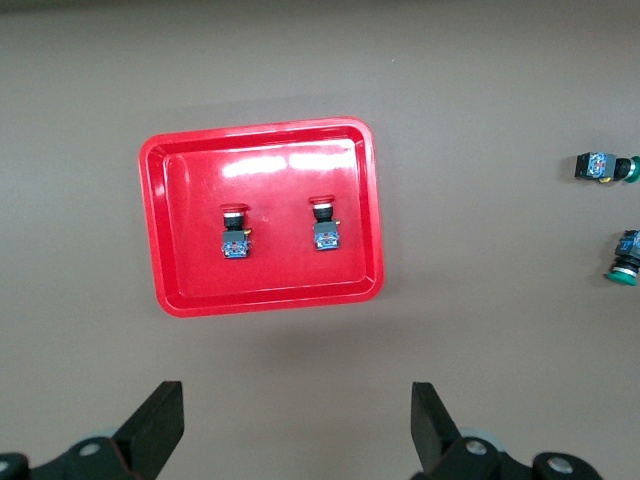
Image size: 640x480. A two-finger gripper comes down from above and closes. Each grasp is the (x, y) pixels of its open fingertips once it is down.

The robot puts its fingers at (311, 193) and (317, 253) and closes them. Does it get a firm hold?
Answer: Yes

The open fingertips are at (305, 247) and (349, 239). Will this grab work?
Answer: Yes

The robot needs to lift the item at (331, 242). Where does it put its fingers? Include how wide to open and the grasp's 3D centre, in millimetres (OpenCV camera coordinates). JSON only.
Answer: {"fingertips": [[306, 225], [344, 219]], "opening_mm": 57, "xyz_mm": [3, -32, 571]}

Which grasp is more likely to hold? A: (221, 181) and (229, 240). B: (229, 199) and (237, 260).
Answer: B

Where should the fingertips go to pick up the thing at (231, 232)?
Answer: [[218, 231], [259, 230]]

